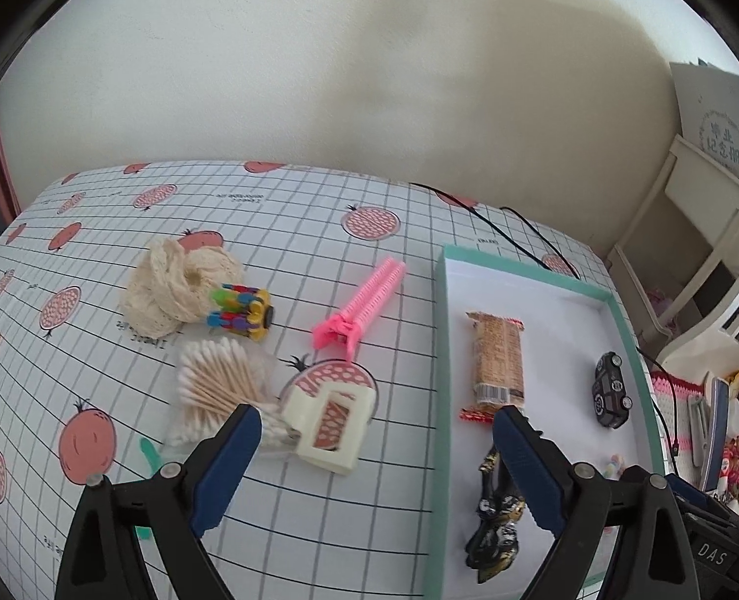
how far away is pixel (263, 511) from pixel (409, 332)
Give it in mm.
173 millimeters
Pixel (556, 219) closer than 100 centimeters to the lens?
yes
